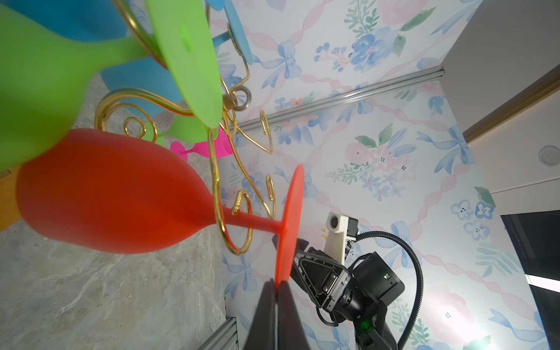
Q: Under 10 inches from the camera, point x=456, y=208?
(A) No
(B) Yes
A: (A)
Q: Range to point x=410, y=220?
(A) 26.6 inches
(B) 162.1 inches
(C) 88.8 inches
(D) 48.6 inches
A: (A)
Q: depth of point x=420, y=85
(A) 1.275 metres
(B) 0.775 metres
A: (B)
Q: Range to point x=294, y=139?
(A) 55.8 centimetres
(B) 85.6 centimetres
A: (B)
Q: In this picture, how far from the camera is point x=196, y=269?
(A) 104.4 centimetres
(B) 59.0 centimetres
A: (B)
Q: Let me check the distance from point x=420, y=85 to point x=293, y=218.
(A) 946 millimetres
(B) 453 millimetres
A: (A)
